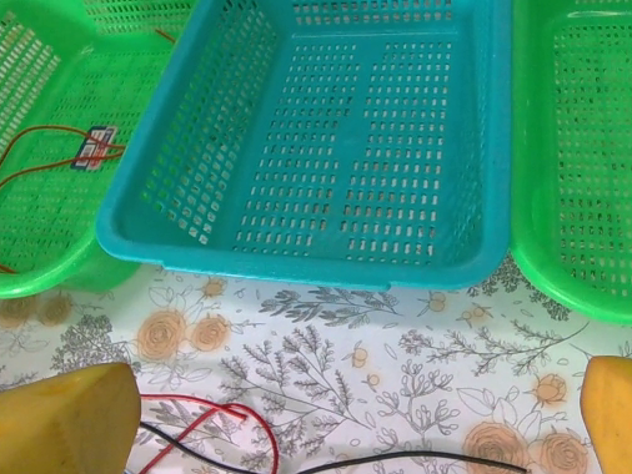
Relative to the end effector, the blue basket at 321,140 falls on the left.
The blue basket at 321,140 lies ahead of the gripper tips, along the gripper axis, by thirty-seven centimetres.
